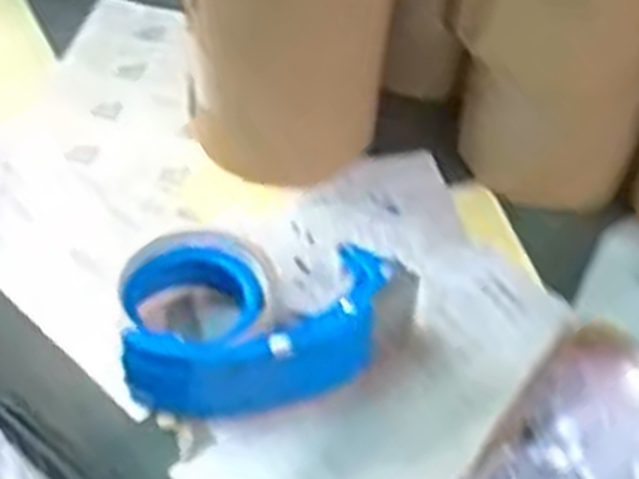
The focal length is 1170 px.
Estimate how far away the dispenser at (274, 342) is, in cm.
63.5
